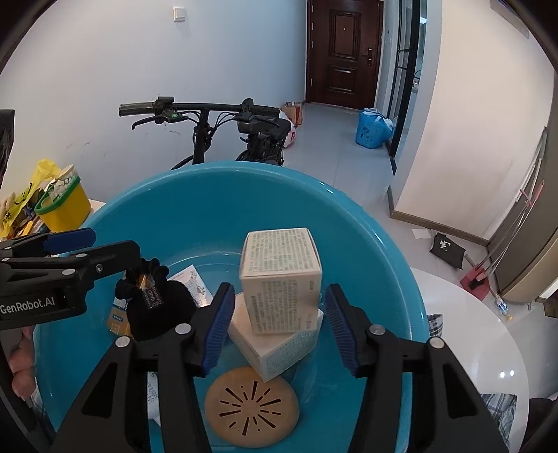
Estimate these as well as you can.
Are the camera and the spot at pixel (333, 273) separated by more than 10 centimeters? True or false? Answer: True
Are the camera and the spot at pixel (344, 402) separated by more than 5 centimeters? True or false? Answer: True
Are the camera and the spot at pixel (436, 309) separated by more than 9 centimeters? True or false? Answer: True
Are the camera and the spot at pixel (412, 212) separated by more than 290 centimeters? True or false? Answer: False
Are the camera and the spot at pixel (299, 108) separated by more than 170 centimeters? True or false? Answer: True
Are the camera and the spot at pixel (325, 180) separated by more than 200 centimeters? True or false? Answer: False
